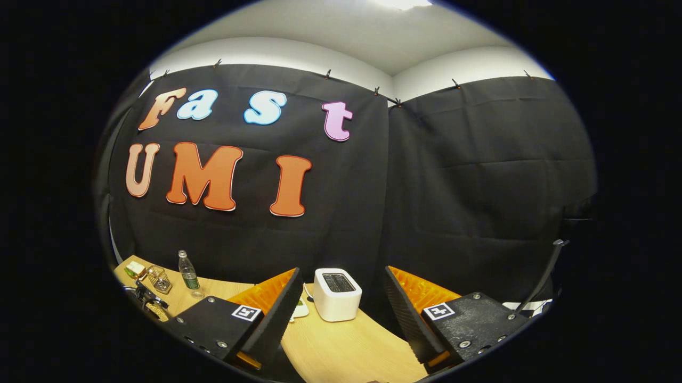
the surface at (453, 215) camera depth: 24.0 inches
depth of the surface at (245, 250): 22.5 inches
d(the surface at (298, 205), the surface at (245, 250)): 12.3 inches
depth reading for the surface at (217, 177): 20.3 inches
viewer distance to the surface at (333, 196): 30.3 inches
